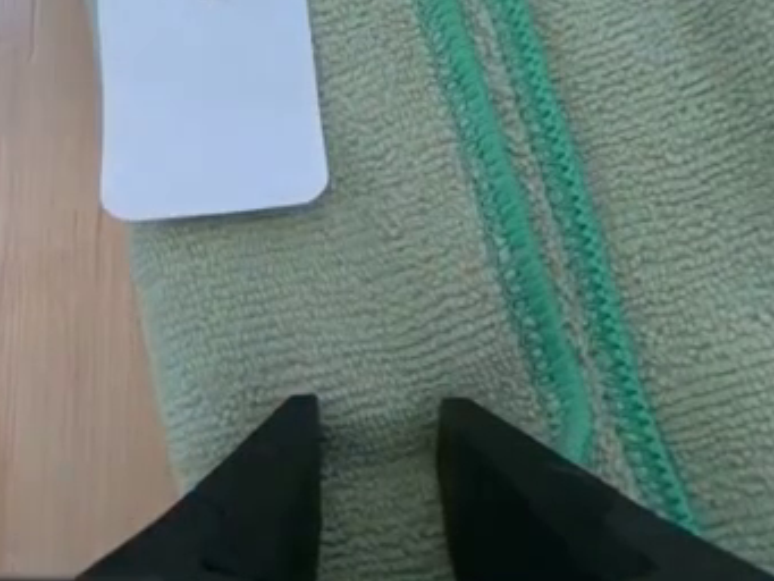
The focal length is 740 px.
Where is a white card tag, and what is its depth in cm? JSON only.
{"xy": [212, 85], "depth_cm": 13.1}
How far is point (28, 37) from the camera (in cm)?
16.2
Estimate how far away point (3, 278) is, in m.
0.150
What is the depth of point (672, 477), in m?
0.104
